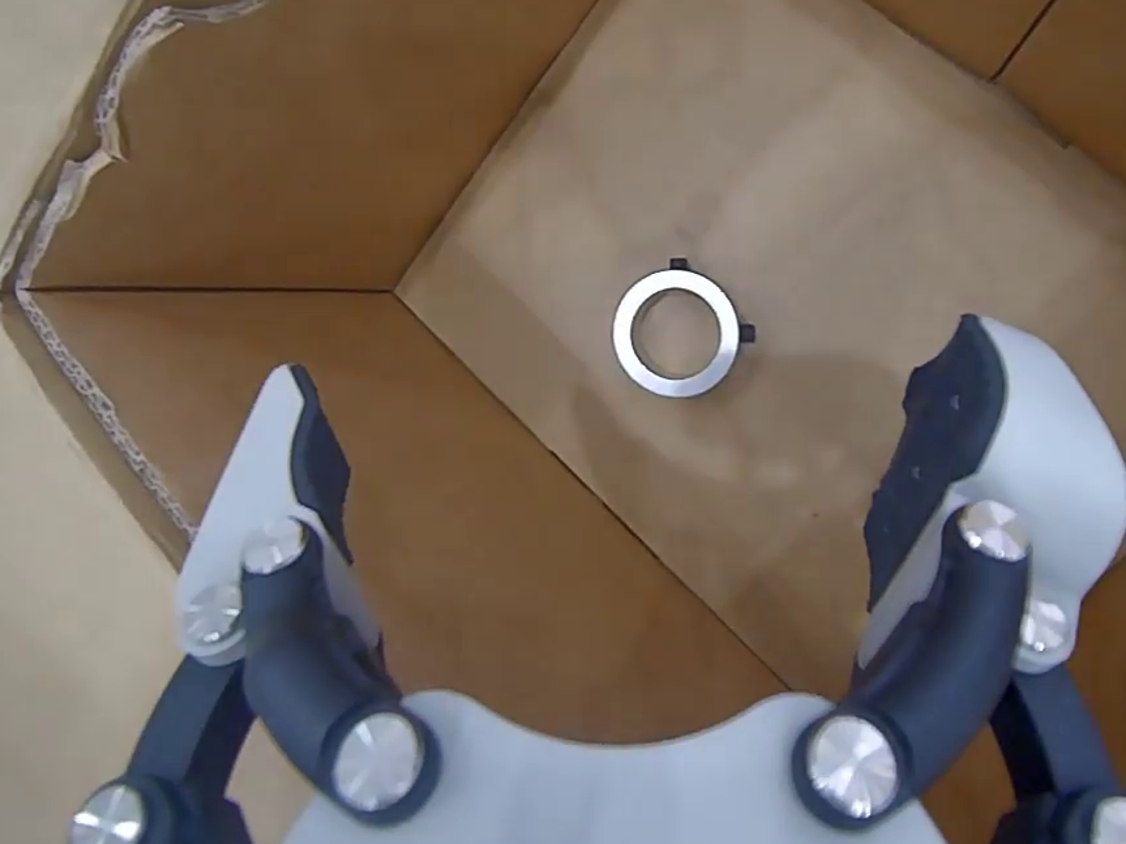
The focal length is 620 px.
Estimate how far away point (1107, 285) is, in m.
0.205
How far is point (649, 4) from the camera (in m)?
0.247
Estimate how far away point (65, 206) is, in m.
0.150
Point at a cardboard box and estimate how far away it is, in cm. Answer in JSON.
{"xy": [364, 78], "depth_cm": 19.3}
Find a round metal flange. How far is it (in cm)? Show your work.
Position in the image: (677, 279)
Opposite edges: (626, 294), (726, 374)
Span in the image = sqrt((726 - 626)^2 + (374 - 294)^2) = 128 px
Physical span: about 4.9 cm
Depth = focal length * physical span / span in the image = 620 * 4.9 / 128 = 23.7 cm
